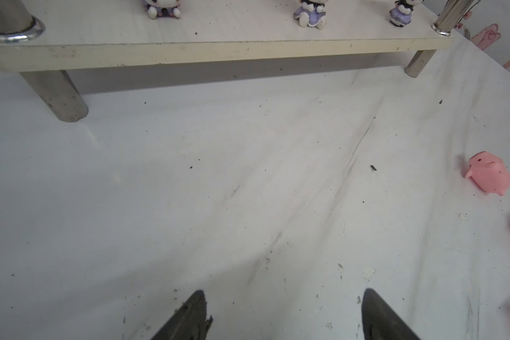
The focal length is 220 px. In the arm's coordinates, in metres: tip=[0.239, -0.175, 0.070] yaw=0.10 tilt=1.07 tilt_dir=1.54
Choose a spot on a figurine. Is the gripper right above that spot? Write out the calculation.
Figurine: pixel (310, 14)
Where the gripper would land: (262, 314)
Gap right in the picture ~ 0.027 m
Gap up in the picture ~ 0.241 m
Picture right, in the arm's axes = (cos(yaw), sin(yaw)) = (cos(0.10), sin(0.10)) = (0.995, 0.100)
Picture up, in the arm's axes = (-sin(yaw), cos(yaw)) = (-0.100, 0.995)
Move = gap right * picture right + gap up * picture up = 0.027 * (0.995, 0.100) + 0.241 * (-0.100, 0.995) = (0.003, 0.242) m
Goal = tip + move = (0.239, -0.175) + (0.003, 0.242) = (0.242, 0.067) m
Length of the move = sqrt(0.003**2 + 0.242**2) = 0.242 m
Lined up (within 0.02 m)? 0.242 >= 0.02, so no
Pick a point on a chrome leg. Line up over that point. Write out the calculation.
Chrome leg: pixel (453, 7)
Where the gripper would land: (262, 314)
Gap right in the picture ~ 0.232 m
Gap up in the picture ~ 0.330 m
Picture right, in the arm's axes = (cos(yaw), sin(yaw)) = (cos(0.10), sin(0.10)) = (0.995, 0.100)
Picture up, in the arm's axes = (-sin(yaw), cos(yaw)) = (-0.100, 0.995)
Move = gap right * picture right + gap up * picture up = 0.232 * (0.995, 0.100) + 0.330 * (-0.100, 0.995) = (0.198, 0.352) m
Goal = tip + move = (0.239, -0.175) + (0.198, 0.352) = (0.437, 0.177) m
Length of the move = sqrt(0.198**2 + 0.352**2) = 0.404 m
Lined up before the move (within 0.02 m)? 0.404 >= 0.02, so no
